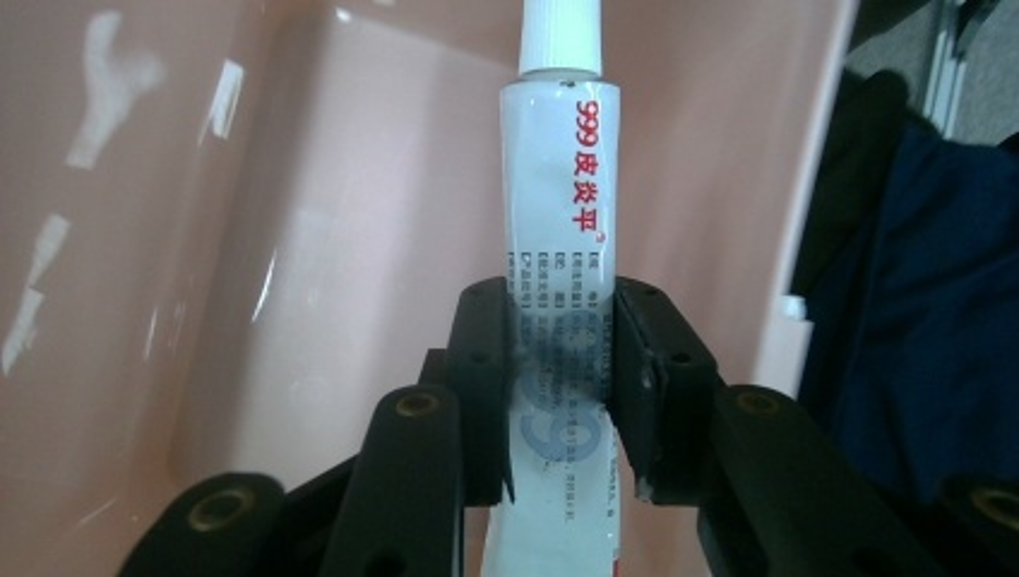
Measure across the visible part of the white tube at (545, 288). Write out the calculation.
Physical size ~ 1.9 cm
Edges: (508, 288), (614, 288)
Size in the image = 614 - 508 = 106 px
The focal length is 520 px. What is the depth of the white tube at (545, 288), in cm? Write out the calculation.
Depth = focal length * physical size / size in the image = 520 * 1.9 / 106 = 9.3 cm
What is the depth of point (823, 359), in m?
0.311
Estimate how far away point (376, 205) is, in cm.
21.1
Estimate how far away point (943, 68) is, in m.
1.002
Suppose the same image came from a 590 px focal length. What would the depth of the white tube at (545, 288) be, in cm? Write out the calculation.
Depth = focal length * physical size / size in the image = 590 * 1.9 / 106 = 10.6 cm
